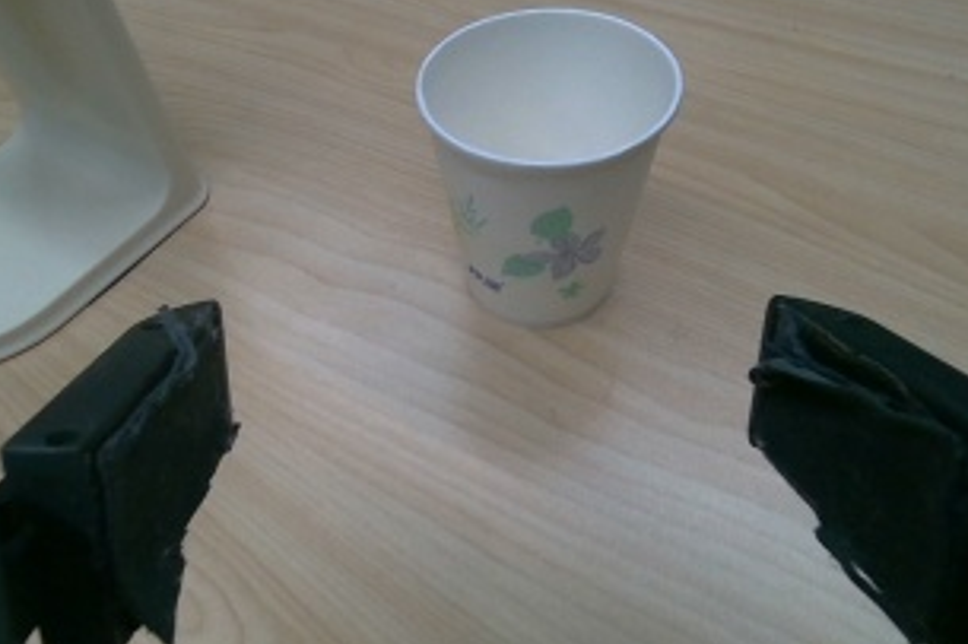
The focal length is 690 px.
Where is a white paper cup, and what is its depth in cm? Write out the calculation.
Pixel: (550, 87)
Endpoints: (474, 298), (576, 11)
Size in pixels = √((576 − 474)² + (298 − 11)²) = 305 px
Real size ≈ 9.4 cm
Distance from the camera = focal length × real size / size in pixels = 690 × 9.4 / 305 = 21.3 cm
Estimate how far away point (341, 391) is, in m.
0.222
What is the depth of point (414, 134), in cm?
29.8
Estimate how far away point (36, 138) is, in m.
0.295
